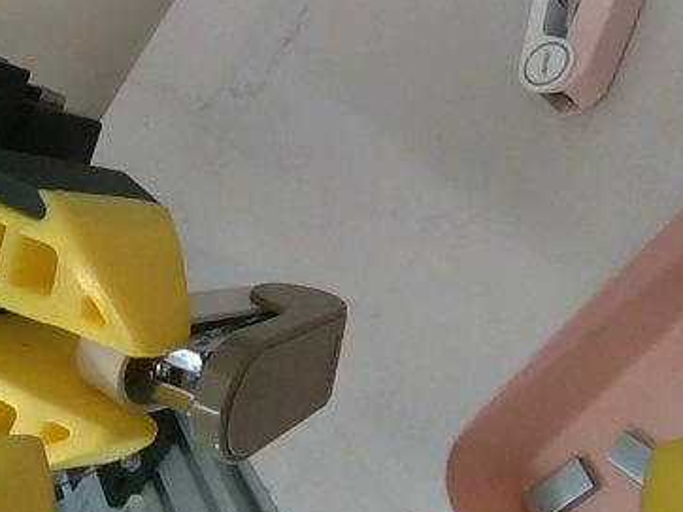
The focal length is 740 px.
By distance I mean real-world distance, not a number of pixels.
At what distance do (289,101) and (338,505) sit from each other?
0.838 feet

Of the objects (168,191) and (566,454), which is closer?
(566,454)

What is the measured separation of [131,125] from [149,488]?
31.6 centimetres

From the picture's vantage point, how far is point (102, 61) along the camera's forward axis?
2.416 feet

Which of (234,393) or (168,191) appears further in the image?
(168,191)

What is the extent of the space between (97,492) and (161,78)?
0.332 m

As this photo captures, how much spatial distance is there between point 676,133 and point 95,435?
247mm

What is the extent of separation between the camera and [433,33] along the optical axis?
1.336ft

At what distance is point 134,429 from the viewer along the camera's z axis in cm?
15.6

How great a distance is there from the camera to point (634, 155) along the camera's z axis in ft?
0.995

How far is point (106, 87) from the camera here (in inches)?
29.65

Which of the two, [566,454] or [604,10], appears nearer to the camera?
[566,454]

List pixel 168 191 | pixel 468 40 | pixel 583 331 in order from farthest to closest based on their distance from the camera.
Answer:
pixel 168 191 > pixel 468 40 > pixel 583 331

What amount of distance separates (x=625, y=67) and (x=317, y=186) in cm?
18.6

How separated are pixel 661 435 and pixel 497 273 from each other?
9.8 cm

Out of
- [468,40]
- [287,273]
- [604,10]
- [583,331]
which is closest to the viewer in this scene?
[583,331]

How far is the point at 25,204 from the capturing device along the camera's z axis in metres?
0.147

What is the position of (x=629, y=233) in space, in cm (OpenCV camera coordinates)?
(11.4, -0.9, 29.5)

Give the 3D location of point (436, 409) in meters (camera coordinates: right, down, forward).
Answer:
(0.042, 0.067, 0.333)

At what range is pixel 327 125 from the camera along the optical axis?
447 millimetres

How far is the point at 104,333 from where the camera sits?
0.486ft

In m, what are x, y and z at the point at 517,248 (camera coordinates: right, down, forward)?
(0.078, -0.004, 0.328)

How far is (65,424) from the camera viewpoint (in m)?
0.151
